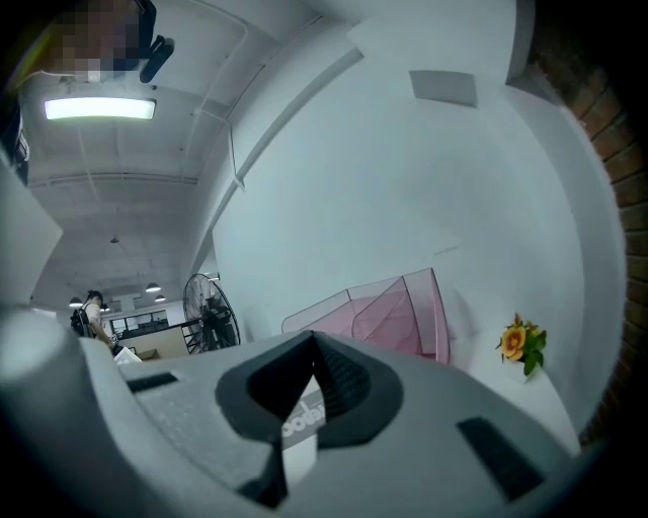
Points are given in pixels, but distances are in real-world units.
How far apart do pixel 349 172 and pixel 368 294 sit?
19.19 inches

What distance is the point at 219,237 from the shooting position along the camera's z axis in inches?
61.50

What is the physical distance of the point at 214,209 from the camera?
1.457 m

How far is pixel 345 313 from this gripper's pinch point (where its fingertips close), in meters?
0.456

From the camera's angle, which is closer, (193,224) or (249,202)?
(249,202)

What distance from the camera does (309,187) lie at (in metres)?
0.706

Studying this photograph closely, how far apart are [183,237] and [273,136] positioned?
4.026 metres

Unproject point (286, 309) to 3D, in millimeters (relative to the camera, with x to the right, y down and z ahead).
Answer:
(-209, 311, 892)

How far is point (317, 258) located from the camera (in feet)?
2.336

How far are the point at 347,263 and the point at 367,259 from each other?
3.35 inches

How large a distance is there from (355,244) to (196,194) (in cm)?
290.7

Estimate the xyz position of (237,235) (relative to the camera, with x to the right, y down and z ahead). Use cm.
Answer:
(-72.1, -19.9, 123.1)

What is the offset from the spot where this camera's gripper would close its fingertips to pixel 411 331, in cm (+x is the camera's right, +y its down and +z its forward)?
(26.4, 15.4, 26.4)

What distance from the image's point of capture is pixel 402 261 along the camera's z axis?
48.6 centimetres

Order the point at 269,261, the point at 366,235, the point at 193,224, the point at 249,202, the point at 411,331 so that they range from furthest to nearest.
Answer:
the point at 193,224 > the point at 249,202 > the point at 269,261 > the point at 366,235 > the point at 411,331

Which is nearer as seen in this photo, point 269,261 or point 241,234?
point 269,261

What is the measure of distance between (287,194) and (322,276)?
49.3cm

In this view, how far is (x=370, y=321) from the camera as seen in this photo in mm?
248

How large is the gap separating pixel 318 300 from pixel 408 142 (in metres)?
0.764

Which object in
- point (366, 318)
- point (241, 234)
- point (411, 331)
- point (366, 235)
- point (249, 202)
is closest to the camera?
point (366, 318)

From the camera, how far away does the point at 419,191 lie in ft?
1.405

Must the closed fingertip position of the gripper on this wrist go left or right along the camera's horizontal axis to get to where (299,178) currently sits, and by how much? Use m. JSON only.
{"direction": "left", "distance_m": 0.103}

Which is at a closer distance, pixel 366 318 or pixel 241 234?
pixel 366 318

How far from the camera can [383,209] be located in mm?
510

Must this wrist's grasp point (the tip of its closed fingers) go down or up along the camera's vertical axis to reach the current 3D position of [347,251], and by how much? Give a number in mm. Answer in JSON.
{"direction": "up", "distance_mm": 80}

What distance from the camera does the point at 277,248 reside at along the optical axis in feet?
2.911

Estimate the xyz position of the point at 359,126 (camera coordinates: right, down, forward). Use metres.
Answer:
(0.166, -0.552, 0.517)
